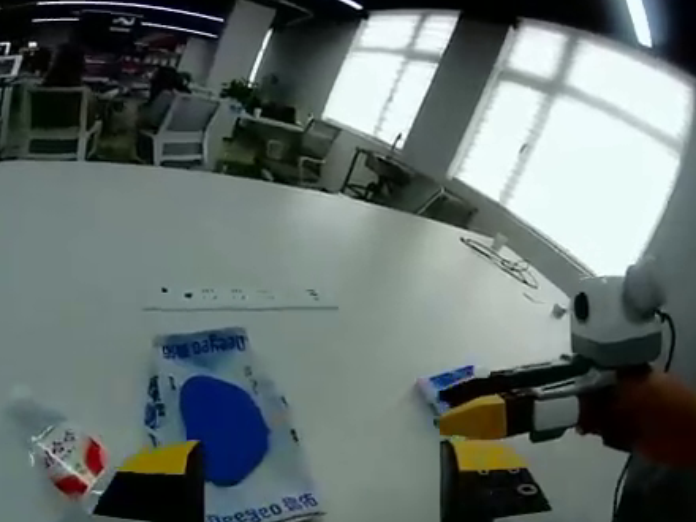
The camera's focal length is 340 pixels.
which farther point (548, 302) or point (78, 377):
Point (548, 302).
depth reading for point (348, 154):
3755 mm.
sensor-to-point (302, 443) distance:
277 mm.
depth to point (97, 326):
283 mm.
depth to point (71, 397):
200 mm.
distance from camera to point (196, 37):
4541 mm.
